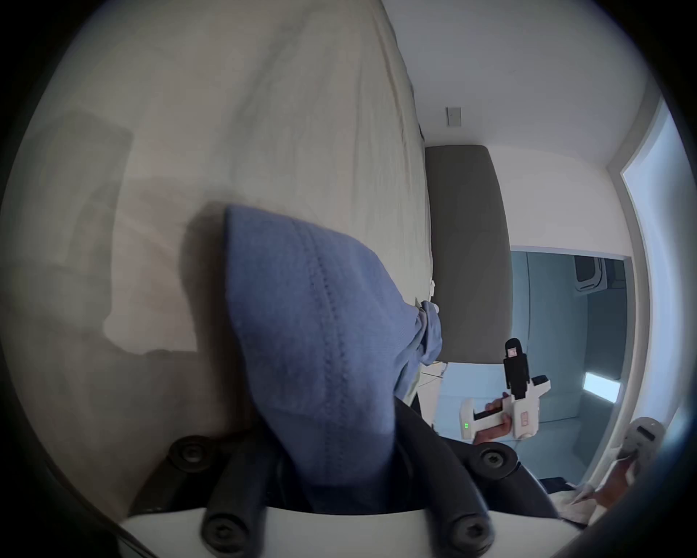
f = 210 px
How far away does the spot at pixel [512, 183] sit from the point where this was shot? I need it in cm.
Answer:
103.0cm
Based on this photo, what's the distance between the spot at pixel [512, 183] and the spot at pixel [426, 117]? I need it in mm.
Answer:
747mm
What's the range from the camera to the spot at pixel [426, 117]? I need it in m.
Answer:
1.068m
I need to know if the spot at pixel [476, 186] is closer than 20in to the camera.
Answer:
no
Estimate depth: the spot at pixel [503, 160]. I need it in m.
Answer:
1.065m
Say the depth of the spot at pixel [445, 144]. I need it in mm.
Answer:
1210mm
